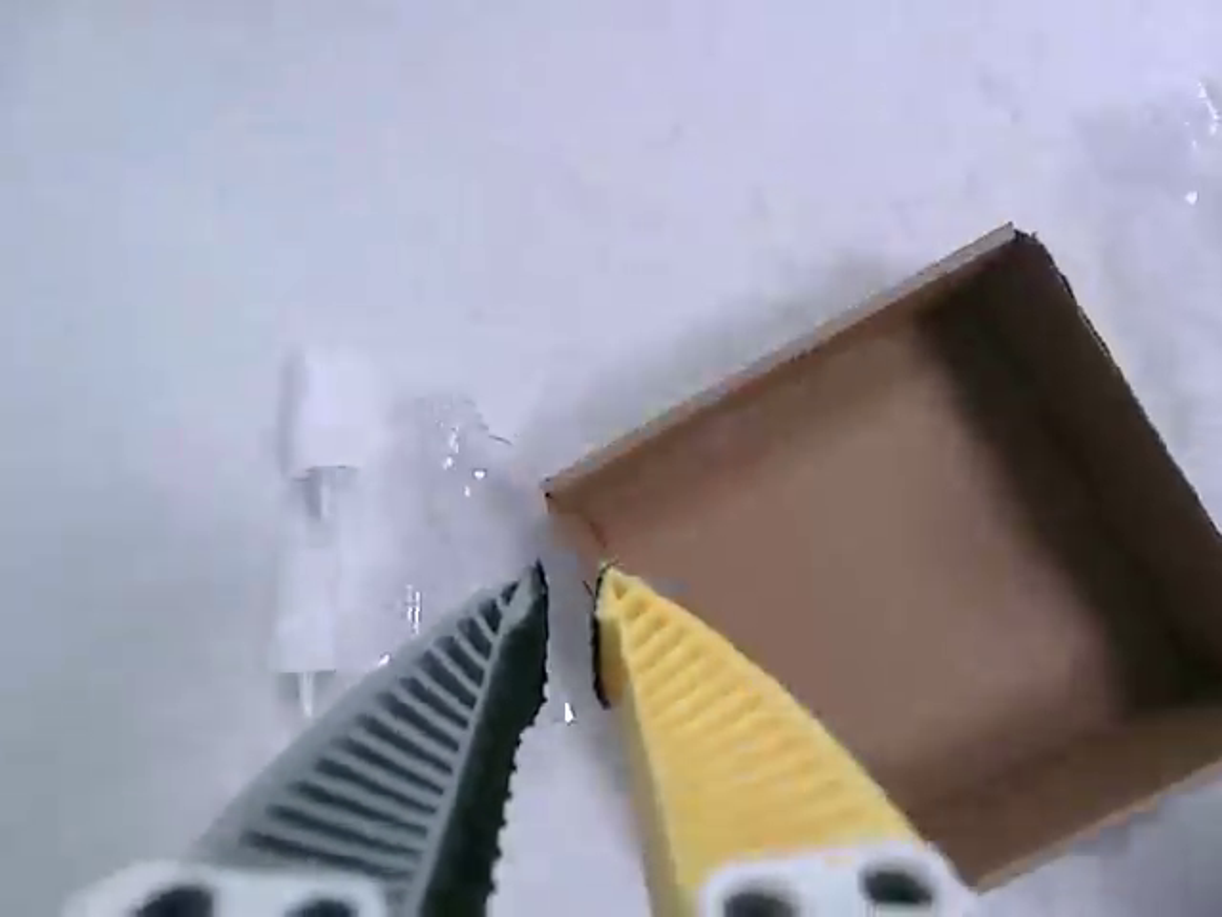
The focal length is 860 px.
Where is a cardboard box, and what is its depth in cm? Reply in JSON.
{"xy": [930, 511], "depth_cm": 28.5}
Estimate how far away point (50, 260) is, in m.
0.320
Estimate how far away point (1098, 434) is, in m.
0.253
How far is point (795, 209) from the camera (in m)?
0.300
